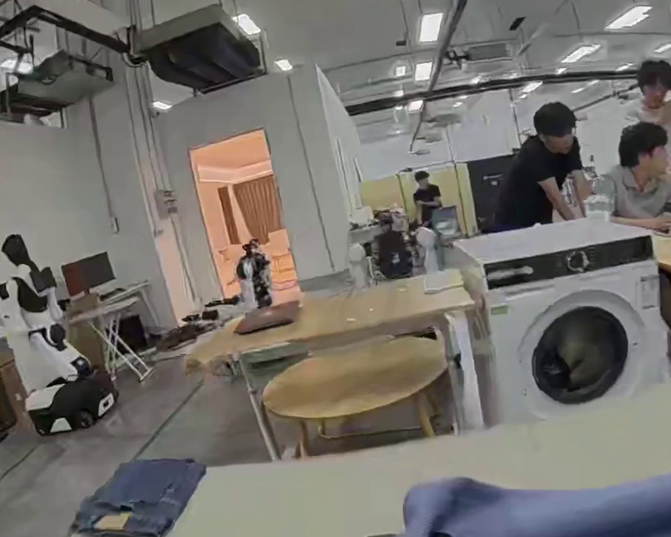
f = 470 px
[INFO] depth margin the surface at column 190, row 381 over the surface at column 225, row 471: 2.8 m.
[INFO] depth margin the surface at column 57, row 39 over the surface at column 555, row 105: 2.3 m.
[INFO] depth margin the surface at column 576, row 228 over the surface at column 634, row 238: 0.3 m.
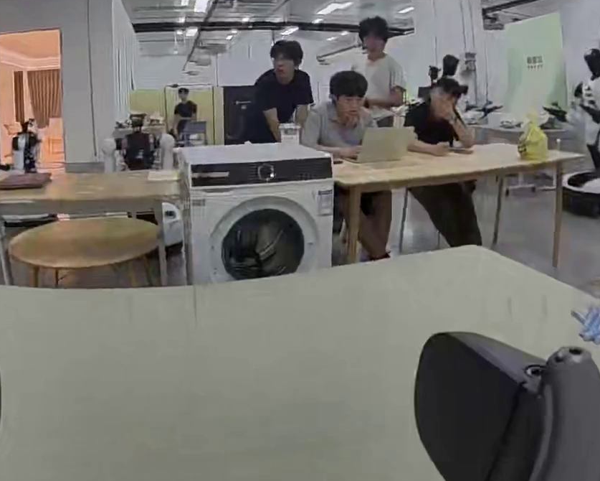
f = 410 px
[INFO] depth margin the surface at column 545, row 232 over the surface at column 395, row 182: 1.4 m.
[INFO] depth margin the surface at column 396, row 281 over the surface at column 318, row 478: 0.6 m.
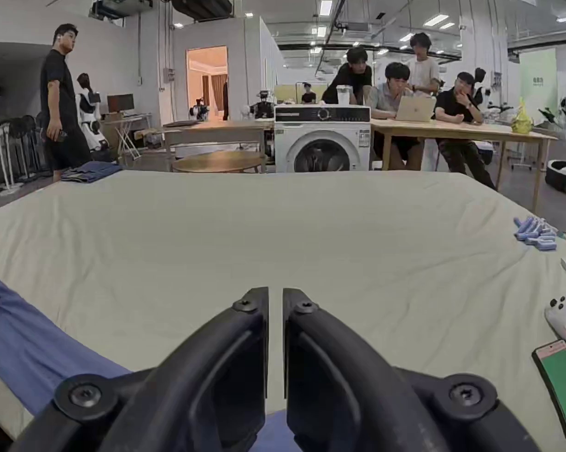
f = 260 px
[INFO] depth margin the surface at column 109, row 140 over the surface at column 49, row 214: 3.3 m.
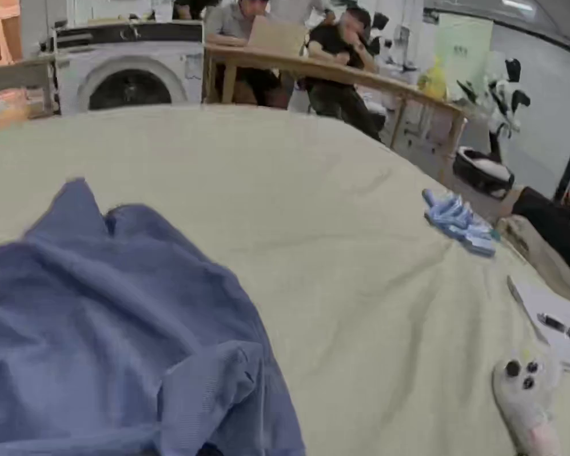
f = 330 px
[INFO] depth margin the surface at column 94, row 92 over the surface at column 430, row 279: 0.8 m.
